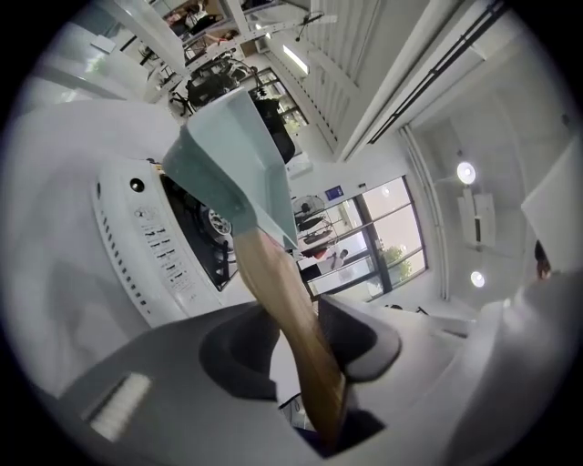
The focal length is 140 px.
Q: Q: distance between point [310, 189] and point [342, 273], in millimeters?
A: 2602 millimeters
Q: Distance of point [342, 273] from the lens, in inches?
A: 154.0 inches
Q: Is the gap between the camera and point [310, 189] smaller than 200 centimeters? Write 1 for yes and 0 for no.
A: 0
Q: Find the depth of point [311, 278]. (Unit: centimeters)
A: 309.8 centimeters
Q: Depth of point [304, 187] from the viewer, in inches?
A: 133.3 inches
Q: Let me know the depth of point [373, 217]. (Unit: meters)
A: 3.618 meters
